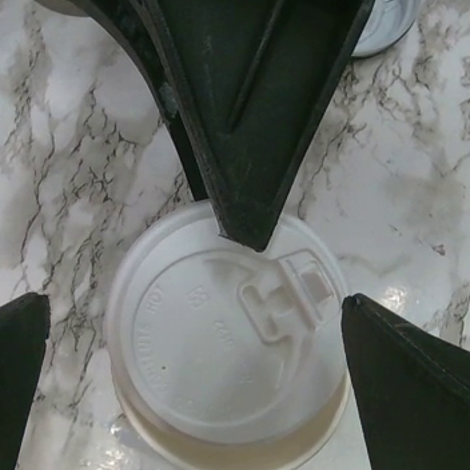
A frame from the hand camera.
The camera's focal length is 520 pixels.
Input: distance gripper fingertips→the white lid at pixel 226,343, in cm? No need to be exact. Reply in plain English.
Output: Around 3 centimeters, I'd say.
